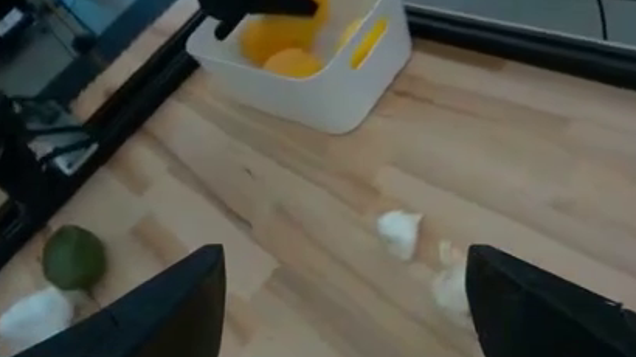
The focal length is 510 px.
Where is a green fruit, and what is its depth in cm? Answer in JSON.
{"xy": [73, 259], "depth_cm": 46.3}
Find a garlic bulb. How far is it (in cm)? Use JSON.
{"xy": [397, 224], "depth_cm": 35.3}
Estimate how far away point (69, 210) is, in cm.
58.1
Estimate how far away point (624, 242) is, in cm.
30.3
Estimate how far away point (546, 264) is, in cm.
31.6
